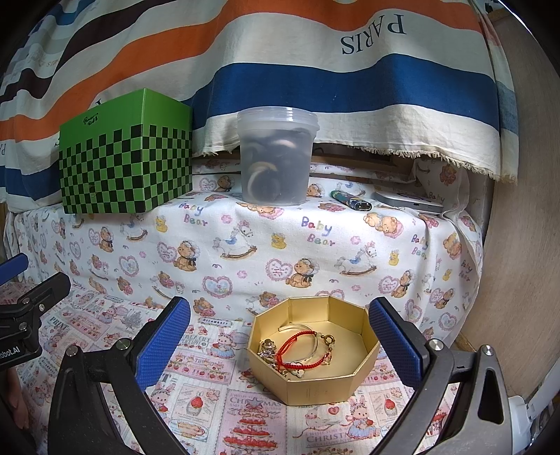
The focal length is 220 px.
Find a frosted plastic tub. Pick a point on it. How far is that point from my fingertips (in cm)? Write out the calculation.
Where the fingertips would meet: pixel (281, 295), depth: about 12.9 cm
Frosted plastic tub: pixel (277, 158), depth: about 20.6 cm
Forward = object depth - fingertip depth = 20.6 - 12.9 = 7.7 cm
Right of the fingertips: about -0.4 cm
Down from the fingertips: about -11.5 cm
Distance = sqrt(forward^2 + right^2 + down^2) = sqrt(7.7^2 + (-0.4)^2 + (-11.5)^2) = 13.8 cm
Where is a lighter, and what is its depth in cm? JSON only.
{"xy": [352, 200], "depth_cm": 23.1}
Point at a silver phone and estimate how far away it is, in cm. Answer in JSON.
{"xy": [410, 203], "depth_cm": 23.6}
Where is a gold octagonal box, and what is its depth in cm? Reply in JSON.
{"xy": [315, 385], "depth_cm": 12.8}
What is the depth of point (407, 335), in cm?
6.9
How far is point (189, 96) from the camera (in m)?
0.27
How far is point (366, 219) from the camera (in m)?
0.20
